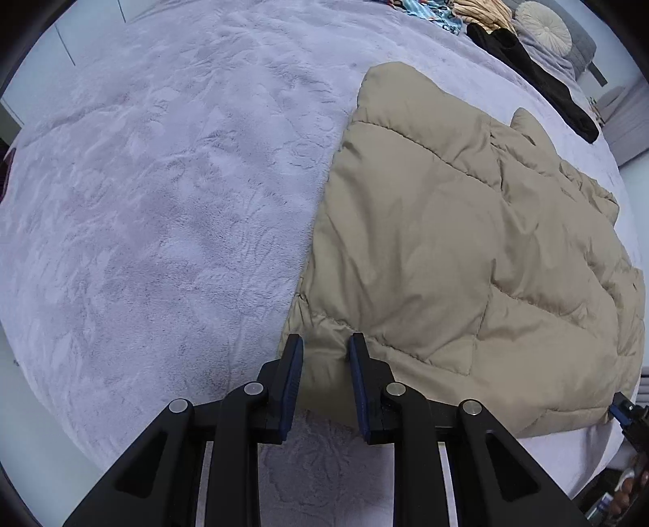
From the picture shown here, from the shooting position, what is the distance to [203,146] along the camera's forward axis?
0.159 m

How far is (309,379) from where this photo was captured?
0.113 metres

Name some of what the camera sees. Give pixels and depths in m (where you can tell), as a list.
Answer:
- round cushion [544, 24]
- black garment [539, 77]
- lilac bedspread [162, 202]: 0.140 m
- beige quilted puffer jacket [466, 243]: 0.113 m

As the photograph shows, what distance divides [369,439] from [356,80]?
295 mm

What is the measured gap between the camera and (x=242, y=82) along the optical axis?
184 millimetres

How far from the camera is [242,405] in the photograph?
0.066 m

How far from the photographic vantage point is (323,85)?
0.643ft

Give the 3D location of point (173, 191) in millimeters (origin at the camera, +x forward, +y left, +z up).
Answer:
(145, 107, 60)

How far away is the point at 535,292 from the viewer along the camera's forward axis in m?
0.113

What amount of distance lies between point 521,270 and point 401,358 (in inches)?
3.50

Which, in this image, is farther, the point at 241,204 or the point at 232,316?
the point at 241,204

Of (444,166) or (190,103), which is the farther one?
(190,103)

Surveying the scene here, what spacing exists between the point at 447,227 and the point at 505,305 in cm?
5.7

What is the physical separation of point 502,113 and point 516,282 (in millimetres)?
333

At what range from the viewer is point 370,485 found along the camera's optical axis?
0.107 m

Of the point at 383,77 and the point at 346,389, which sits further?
the point at 383,77

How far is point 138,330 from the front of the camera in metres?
0.112

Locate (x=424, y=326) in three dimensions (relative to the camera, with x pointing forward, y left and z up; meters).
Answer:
(0.108, -0.045, -0.024)
